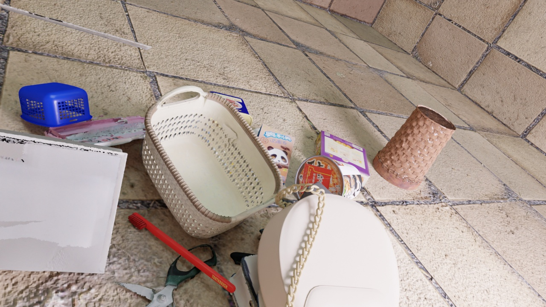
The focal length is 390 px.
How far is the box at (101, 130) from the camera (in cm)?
72.8
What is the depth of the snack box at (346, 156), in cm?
106.8
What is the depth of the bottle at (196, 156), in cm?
78.9
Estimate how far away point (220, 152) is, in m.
0.598
